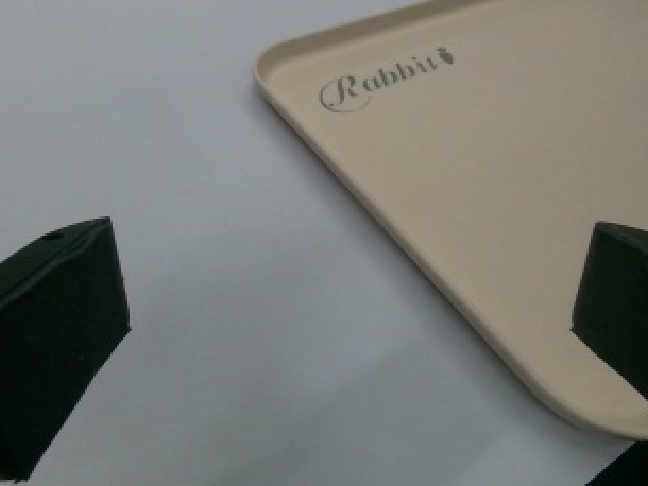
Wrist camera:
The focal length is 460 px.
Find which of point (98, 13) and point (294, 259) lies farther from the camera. point (98, 13)
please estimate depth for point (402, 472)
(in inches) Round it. 6 in
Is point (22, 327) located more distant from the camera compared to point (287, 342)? nope
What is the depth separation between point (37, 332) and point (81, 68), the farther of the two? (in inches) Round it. 9 in
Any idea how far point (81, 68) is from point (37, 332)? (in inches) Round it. 11 in
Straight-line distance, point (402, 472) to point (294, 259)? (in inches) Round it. 4 in
